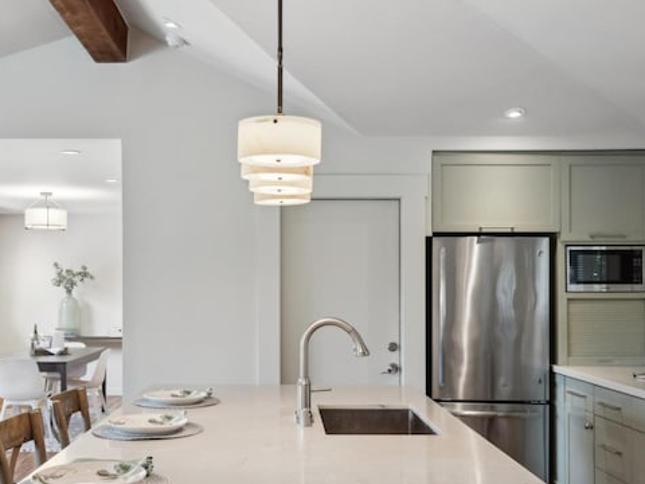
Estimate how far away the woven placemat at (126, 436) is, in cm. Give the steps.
Edge pixels: (92, 433), (203, 430)
Real span ≈ 34.3 cm
Span in pixels = √((203 - 92)² + (433 - 430)²) = 111 px
Focal length ≈ 760 px
Depth = focal length × real span / span in pixels = 760 × 34.3 / 111 = 234.8 cm
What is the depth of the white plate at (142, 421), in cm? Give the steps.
Edge pixels: (106, 423), (188, 421)
Real span ≈ 26.1 cm
Span in pixels = √((188 - 106)² + (423 - 421)²) = 82 px
Depth = focal length × real span / span in pixels = 760 × 26.1 / 82 = 241.9 cm
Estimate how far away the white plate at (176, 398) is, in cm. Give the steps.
Edge pixels: (141, 397), (209, 397)
Real span ≈ 26.7 cm
Span in pixels = 209 - 141 = 68 px
Depth = focal length × real span / span in pixels = 760 × 26.7 / 68 = 298.4 cm
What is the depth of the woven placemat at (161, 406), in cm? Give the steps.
Edge pixels: (133, 405), (219, 402)
Real span ≈ 33.0 cm
Span in pixels = √((219 - 133)² + (405 - 402)²) = 86 px
Depth = focal length × real span / span in pixels = 760 × 33.0 / 86 = 291.6 cm
